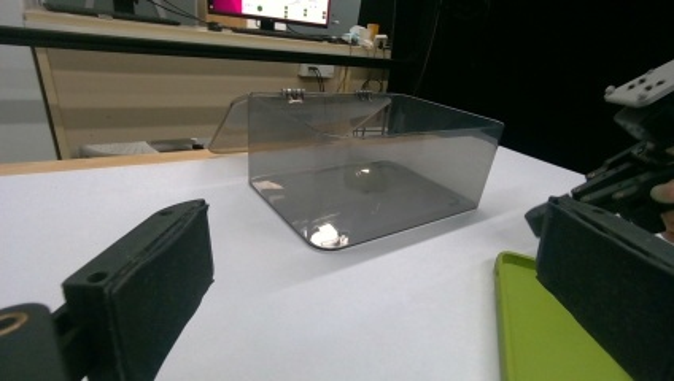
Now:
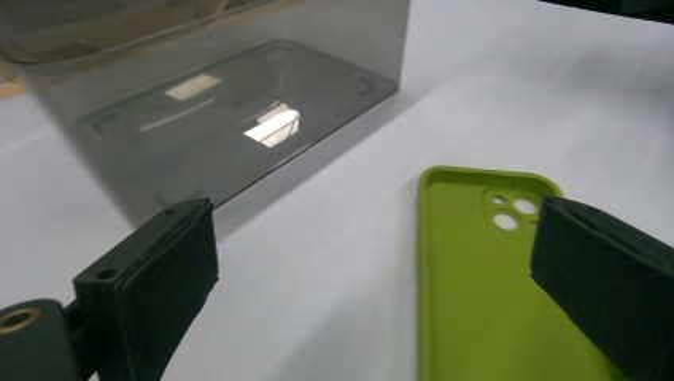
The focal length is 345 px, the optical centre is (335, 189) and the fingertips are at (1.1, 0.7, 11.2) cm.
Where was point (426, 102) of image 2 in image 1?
[497, 219]
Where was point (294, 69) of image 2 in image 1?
[401, 180]
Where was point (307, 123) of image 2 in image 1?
[412, 212]
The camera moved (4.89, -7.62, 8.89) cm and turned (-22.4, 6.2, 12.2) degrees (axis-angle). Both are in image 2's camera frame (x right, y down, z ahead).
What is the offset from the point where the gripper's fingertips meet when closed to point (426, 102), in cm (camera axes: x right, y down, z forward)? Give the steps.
Match in image 1: (497, 219)
Lens distortion: small
Corrected for the turn = (497, 219) rotated by (22.4, -6.2, -12.2) degrees = (450, 51)
Parallax in y = 51 - 102 = -51 px
Pixels from centre = 51 - 189 = -138 px
Depth = (focal length · move down - pixels from centre · move ahead) / parallax = (345 · (-7.62) - (-138) · 8.89) / (-51) = (-2628.9 - (-1226.82)) / (-51) = -1402.08 / (-51) = 27.5 cm
Right of the camera = (x - centre x) · depth / focal length = (426 - 335) · 27.5 / 345 = 7.3 cm
Down from the camera = (y - centre y) · depth / focal length = (102 - 189) · 27.5 / 345 = -6.9 cm
Offset = (right, down, depth) - fingertips = (7.3, -6.9, 27.5) - (1.1, 0.7, 11.2) = (6.2, -7.6, 16.3) cm
Would the fingertips close on that exact spot? no
